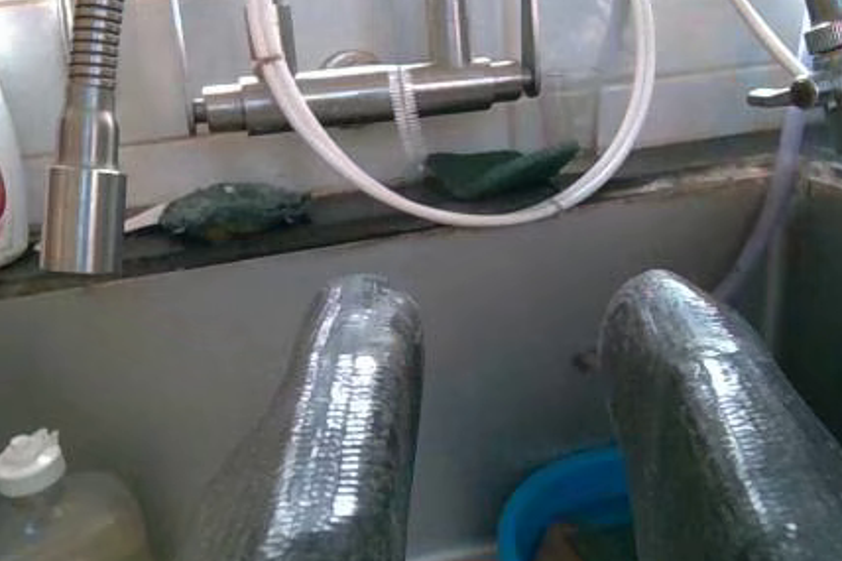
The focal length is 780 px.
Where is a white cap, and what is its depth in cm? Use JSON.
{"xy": [30, 467], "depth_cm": 33.5}
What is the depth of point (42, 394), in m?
0.379
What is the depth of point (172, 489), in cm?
41.1
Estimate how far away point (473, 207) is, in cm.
41.5
